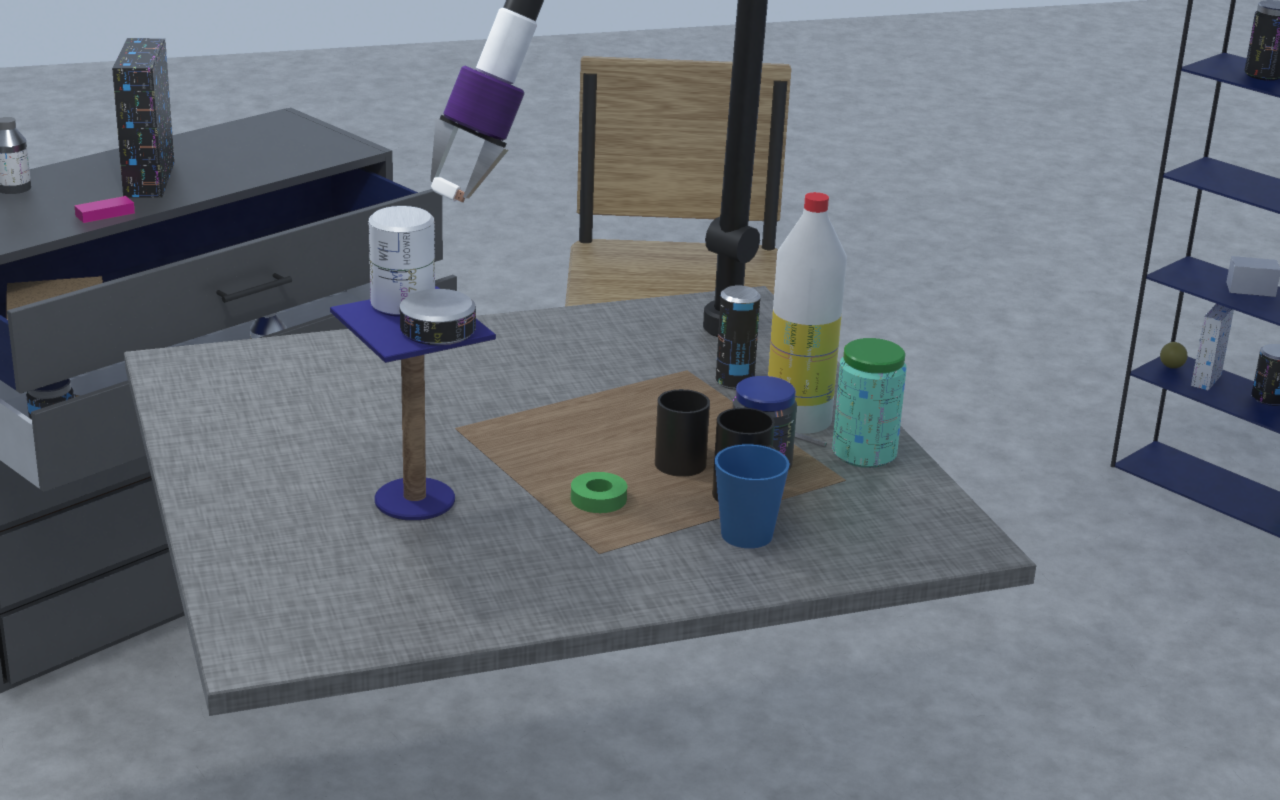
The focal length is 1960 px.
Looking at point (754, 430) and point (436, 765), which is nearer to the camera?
point (754, 430)

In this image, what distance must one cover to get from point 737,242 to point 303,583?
86.0 cm

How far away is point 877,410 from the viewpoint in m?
2.421

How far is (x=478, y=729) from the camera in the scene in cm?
331.0

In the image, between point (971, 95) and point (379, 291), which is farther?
point (971, 95)

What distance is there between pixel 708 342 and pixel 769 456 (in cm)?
51.3

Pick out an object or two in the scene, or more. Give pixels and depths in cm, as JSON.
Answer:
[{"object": "bottle", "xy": [809, 313], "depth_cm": 246.3}]

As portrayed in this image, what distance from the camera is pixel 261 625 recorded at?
82.47 inches

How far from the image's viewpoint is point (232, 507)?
2.315 m

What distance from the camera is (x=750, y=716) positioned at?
3.373 m

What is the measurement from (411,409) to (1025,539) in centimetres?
199.0

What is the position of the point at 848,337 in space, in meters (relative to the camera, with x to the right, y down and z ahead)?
(0.510, -0.153, 4.787)

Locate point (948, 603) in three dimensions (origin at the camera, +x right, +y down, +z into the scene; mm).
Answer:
(587, 387, 3721)

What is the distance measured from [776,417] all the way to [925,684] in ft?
4.089

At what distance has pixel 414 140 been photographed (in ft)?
19.517

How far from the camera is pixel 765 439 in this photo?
7.623 feet

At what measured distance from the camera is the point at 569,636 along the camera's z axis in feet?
6.887

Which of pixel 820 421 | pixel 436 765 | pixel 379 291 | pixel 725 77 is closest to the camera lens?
pixel 379 291
